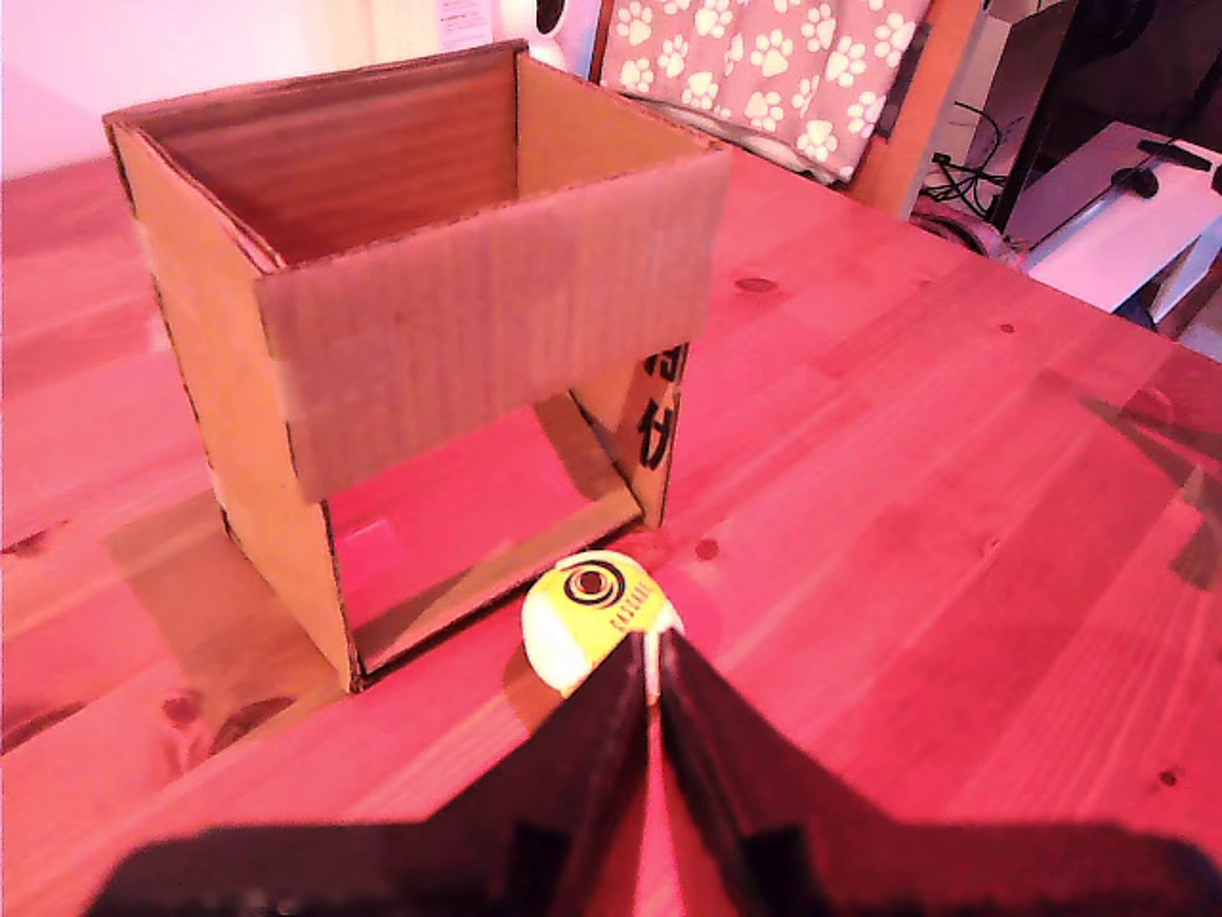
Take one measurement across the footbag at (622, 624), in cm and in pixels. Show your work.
Real size ≈ 5.5 cm
Edge pixels: (521, 620), (681, 627)
Size in pixels = √((681 - 521)² + (627 - 620)²) = 160 px
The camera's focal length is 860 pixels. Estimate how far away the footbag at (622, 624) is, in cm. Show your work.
Depth = focal length × real size / size in pixels = 860 × 5.5 / 160 = 29.6 cm
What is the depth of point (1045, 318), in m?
0.54
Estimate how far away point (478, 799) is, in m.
0.08
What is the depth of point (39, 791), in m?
0.28
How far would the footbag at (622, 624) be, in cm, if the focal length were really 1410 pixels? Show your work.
Depth = focal length × real size / size in pixels = 1410 × 5.5 / 160 = 48.5 cm
